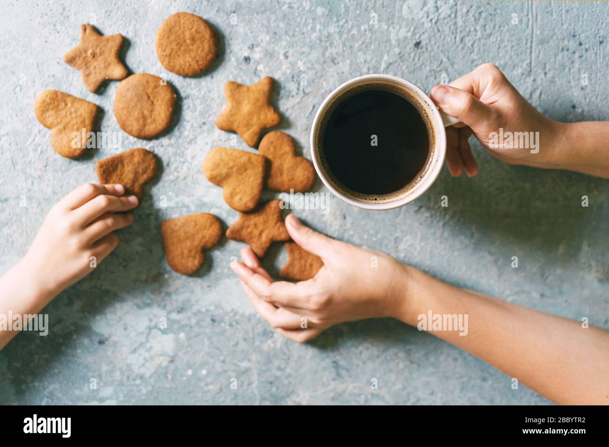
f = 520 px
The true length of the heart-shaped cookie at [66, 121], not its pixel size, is 5.4 centimeters.
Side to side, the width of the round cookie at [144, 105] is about 4.4 centimeters.
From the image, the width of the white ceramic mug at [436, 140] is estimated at 8.3 centimeters.
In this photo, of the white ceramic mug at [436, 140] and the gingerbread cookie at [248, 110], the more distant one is the gingerbread cookie.
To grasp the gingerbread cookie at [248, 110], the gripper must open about 5.0 centimeters.
